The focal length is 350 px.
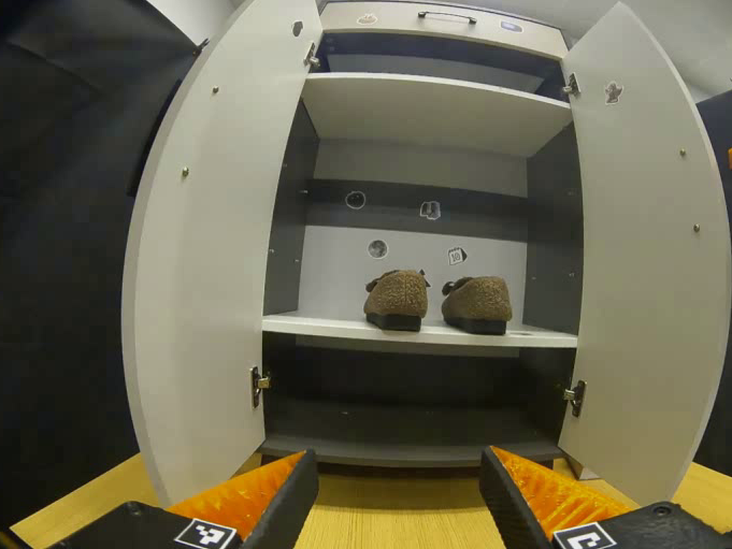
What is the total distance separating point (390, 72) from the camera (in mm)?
657

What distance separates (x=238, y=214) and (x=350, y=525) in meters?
0.501

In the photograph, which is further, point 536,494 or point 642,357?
point 642,357

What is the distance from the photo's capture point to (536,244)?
2.157 feet

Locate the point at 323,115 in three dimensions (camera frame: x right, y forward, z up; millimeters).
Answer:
(-98, 638, 373)

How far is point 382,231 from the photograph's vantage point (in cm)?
74.4

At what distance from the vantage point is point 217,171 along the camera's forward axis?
1.027ft

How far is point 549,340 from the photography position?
1.403 feet

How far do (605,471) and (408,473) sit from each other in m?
0.367

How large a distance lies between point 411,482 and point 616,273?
52.2 centimetres

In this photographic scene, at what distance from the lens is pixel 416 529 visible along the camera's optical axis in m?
0.368

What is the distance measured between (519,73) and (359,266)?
61.1 centimetres

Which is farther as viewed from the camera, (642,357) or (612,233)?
(612,233)

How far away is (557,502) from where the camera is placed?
0.252 ft

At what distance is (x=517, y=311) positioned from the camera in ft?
2.347

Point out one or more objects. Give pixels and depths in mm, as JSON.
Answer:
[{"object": "shoe cabinet", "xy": [432, 117], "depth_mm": 604}]

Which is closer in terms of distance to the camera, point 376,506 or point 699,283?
point 699,283

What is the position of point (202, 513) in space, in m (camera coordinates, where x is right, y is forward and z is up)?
(-0.058, 0.077, -0.085)
